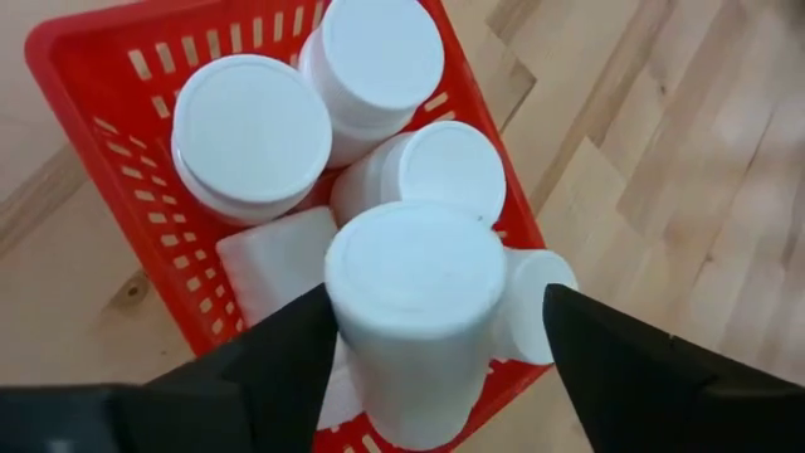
**Question:** How far is the basket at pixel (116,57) beyond where the jaws currently end, along the gripper axis?
**Answer:** 20 mm.

**Question:** Which side would I find the basket on relative to my fingers, left or right?
Options: left | right
**Answer:** left

